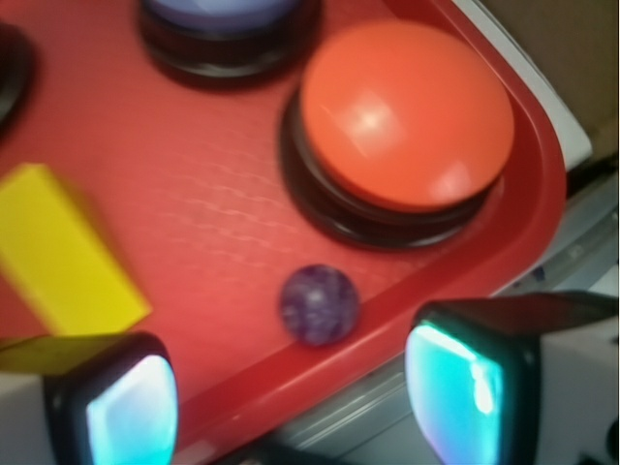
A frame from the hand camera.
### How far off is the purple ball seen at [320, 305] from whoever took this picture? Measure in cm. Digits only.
9.7

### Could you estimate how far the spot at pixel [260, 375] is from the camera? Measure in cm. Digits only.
10.6

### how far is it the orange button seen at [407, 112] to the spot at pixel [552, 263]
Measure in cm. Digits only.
8.8

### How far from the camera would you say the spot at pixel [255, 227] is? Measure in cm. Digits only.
12.6

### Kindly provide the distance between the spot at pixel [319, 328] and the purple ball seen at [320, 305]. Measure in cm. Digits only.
0.7

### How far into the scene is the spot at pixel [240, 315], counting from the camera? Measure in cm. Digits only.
11.8

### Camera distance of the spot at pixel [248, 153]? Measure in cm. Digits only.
13.3

